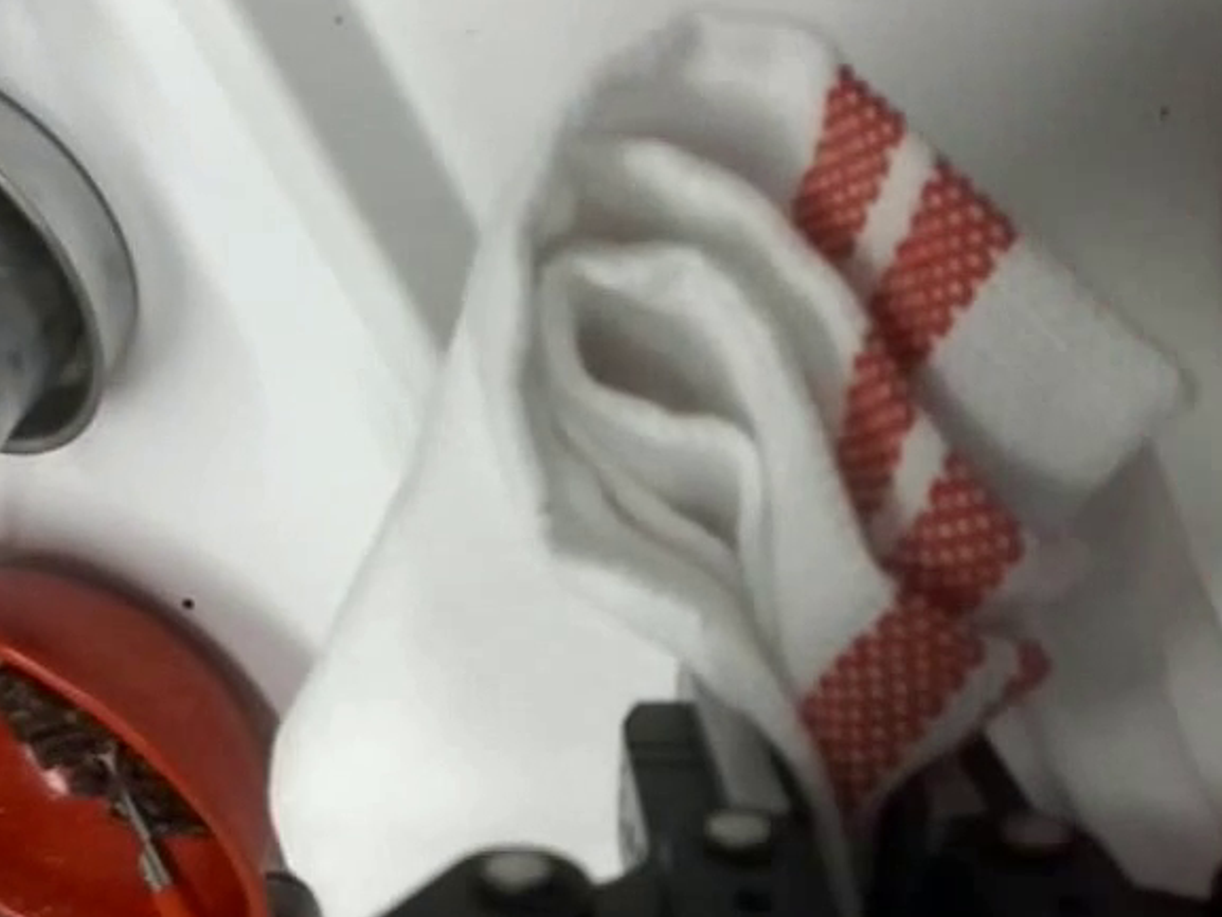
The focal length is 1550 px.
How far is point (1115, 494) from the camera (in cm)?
15.9
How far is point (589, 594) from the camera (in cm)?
14.3
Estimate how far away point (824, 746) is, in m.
0.142
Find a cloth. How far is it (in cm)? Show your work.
Pixel: (797, 401)
Endpoints: (428, 421), (1040, 681)
Size in the image = √((1040 - 428)² + (681 - 421)²) = 665 px
Actual size ≈ 6.3 cm
Distance from the camera = focal length × actual size / size in the image = 1550 × 6.3 / 665 = 14.7 cm
